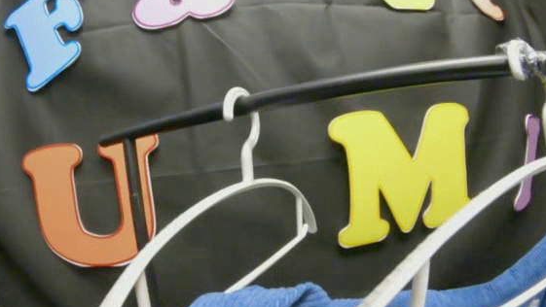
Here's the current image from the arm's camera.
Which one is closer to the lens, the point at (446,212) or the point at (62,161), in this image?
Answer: The point at (62,161)
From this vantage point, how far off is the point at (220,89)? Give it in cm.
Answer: 52.4 cm
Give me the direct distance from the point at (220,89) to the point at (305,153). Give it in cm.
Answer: 19.1 cm
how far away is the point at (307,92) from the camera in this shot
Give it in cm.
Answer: 21.6 cm
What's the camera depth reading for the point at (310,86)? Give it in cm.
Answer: 21.4 cm
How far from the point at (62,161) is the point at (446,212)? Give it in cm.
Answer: 75.9 cm
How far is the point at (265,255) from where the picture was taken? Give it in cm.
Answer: 51.2 cm
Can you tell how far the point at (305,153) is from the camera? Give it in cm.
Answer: 53.3 cm
